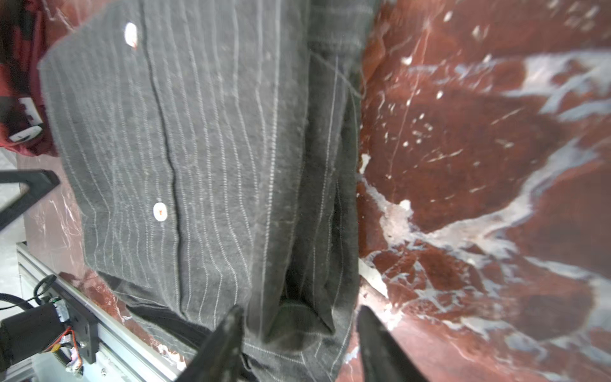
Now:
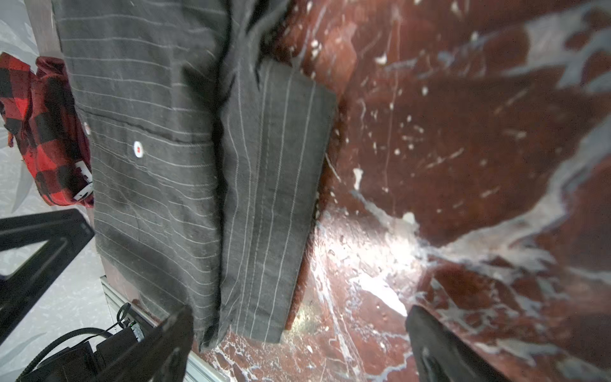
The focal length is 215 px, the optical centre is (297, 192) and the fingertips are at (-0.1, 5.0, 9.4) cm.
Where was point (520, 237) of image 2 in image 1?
[494, 229]
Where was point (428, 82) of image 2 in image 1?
[443, 88]
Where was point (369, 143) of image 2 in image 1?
[382, 132]
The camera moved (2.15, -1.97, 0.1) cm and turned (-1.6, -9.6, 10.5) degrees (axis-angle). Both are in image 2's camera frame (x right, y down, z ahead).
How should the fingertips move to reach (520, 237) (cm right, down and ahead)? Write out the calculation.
Same point in image 1: (494, 229)
Lens distortion: small
Corrected for the turn = (494, 229) rotated by (1.6, 9.6, -10.5) degrees = (576, 182)
Parallax in x = 576 - 520 = 56 px
Pixels from centre = 576 - 297 = 279 px
Depth = (focal length * move right - pixels from centre * move ahead) / parallax = (215 * 2.15 - 279 * 0.1) / 56 = (462.25 - 27.9) / 56 = 434.35 / 56 = 7.8 cm
Right of the camera = (x - centre x) * depth / focal length = (520 - 297) * 7.8 / 215 = 8.1 cm
Down from the camera = (y - centre y) * depth / focal length = (237 - 192) * 7.8 / 215 = 1.6 cm
Offset = (right, down, depth) - fingertips = (8.1, 1.6, 7.8) - (-0.1, 5.0, 9.4) = (8.2, -3.4, -1.6) cm
Is that point where the fingertips would close? no
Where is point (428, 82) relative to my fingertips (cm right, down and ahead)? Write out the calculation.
Same point in image 1: (443, 88)
Lens distortion: small
Corrected for the turn = (443, 88) rotated by (1.6, 9.6, -10.5) degrees = (479, 33)
Parallax in x = 479 - 428 = 51 px
Pixels from centre = 479 - 297 = 182 px
Depth = (focal length * move right - pixels from centre * move ahead) / parallax = (215 * 2.15 - 182 * 0.1) / 51 = (462.25 - 18.2) / 51 = 444.05 / 51 = 8.7 cm
Right of the camera ~ 5.3 cm
Down from the camera ~ -4.2 cm
Offset = (right, down, depth) - fingertips = (5.3, -4.2, 8.7) - (-0.1, 5.0, 9.4) = (5.4, -9.2, -0.7) cm
Is that point where the fingertips would close? no
